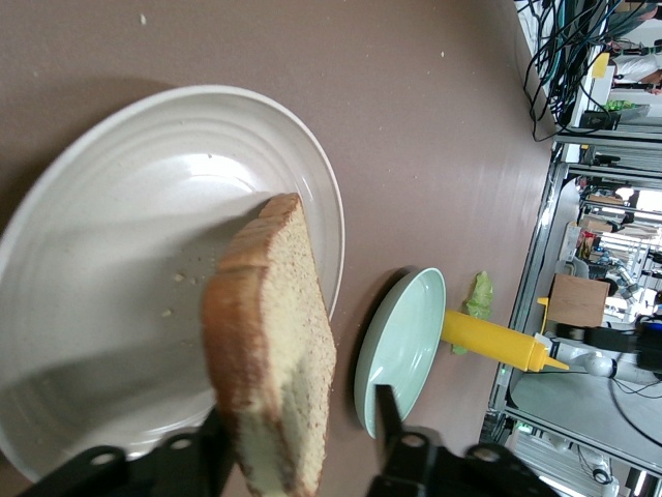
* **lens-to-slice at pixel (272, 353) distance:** 0.11 meters
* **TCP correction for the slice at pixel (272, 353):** 0.01 meters left; 0.04 meters up
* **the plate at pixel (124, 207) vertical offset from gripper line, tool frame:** 0.08 meters up
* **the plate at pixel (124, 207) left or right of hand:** left
